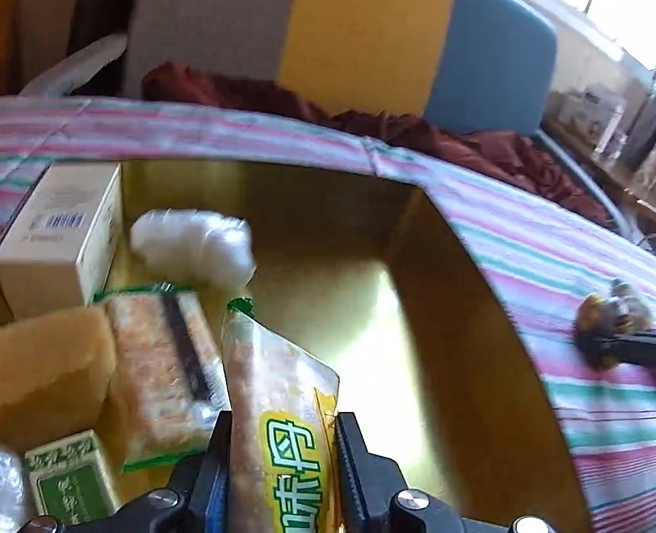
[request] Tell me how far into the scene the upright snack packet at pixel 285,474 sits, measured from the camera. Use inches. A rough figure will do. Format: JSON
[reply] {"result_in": 3}
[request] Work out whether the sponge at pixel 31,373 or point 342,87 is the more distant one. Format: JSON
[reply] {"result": "point 342,87"}
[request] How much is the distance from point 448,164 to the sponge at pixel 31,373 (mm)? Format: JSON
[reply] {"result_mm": 509}
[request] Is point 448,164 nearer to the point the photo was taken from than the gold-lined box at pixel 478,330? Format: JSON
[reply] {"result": false}
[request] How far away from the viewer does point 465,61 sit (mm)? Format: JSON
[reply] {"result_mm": 909}
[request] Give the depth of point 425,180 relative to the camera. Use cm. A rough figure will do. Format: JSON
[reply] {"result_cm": 44}
